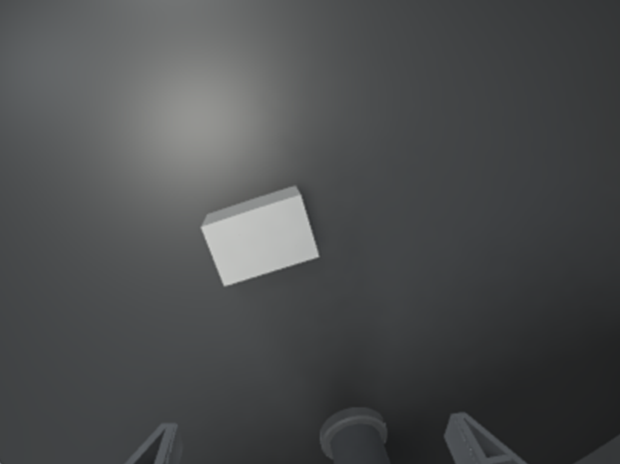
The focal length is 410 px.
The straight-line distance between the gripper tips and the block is eleven inches.
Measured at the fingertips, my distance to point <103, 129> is fourteen inches.
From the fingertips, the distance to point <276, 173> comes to twelve inches.
